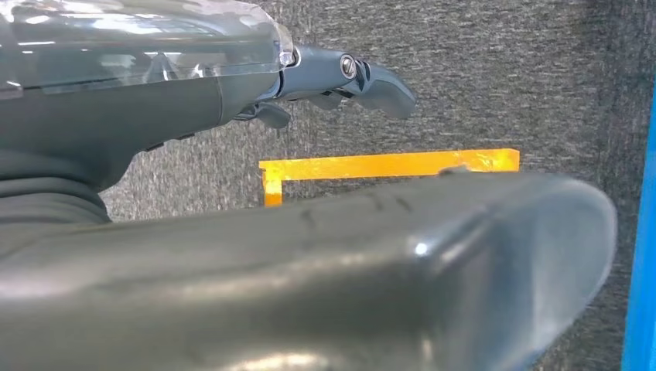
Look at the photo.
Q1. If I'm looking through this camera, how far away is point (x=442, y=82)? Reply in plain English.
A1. The range from the camera to point (x=442, y=82) is 52.1 centimetres.

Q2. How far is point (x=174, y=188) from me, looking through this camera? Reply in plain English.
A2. Point (x=174, y=188) sits 66.7 centimetres from the camera.

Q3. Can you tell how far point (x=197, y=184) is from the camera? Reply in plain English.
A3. Relative to the camera, point (x=197, y=184) sits at a depth of 65.2 centimetres.

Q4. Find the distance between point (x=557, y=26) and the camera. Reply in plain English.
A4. Point (x=557, y=26) has a depth from the camera of 47.6 centimetres.

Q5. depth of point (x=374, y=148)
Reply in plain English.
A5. As far as I can tell, point (x=374, y=148) is 55.6 centimetres from the camera.

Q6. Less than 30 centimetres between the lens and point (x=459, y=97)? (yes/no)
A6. No

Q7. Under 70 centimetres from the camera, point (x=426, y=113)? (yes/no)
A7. Yes

